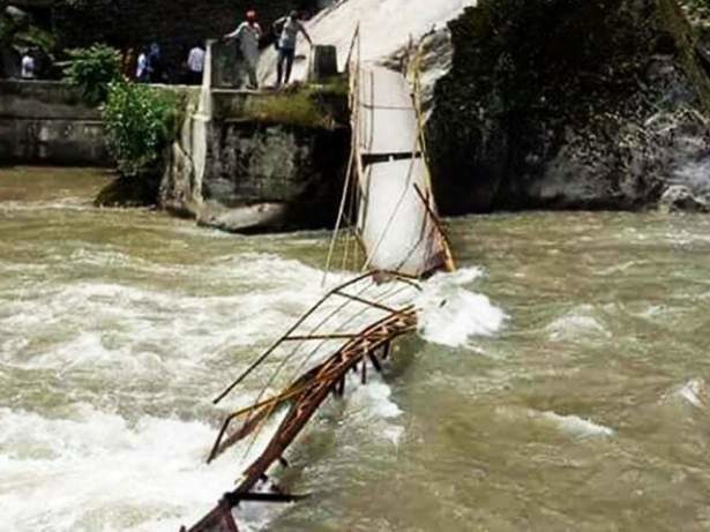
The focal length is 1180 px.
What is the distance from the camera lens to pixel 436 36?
49.3ft

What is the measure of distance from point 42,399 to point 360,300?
2.42 metres

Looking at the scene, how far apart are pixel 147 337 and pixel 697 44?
11.4 metres

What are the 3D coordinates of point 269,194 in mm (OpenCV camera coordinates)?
(-999, -837, 13755)

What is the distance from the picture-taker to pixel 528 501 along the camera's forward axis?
19.4 feet

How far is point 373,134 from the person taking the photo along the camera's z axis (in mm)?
13542

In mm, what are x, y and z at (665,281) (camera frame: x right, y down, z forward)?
(2900, 140, 11033)

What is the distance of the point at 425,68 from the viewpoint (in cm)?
1497

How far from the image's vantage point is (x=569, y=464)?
21.0 ft

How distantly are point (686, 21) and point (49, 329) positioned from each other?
38.4 ft

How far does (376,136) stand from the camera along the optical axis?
13.5 meters

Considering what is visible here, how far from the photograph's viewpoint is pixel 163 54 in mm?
25377

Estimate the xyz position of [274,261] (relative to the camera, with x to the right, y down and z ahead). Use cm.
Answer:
(-82, -5, 1194)

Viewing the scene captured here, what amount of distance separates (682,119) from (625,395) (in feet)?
29.4

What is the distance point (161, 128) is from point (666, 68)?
6.84m

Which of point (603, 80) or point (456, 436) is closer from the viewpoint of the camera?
point (456, 436)

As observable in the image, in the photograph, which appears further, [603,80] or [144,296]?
[603,80]

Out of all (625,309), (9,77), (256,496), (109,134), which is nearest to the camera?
(256,496)

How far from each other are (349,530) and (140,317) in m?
4.39

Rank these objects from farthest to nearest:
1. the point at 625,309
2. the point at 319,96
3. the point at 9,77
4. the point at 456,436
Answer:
the point at 9,77 > the point at 319,96 > the point at 625,309 > the point at 456,436

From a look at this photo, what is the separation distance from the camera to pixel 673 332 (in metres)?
9.12

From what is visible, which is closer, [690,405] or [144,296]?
[690,405]

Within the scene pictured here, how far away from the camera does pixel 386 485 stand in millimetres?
6112
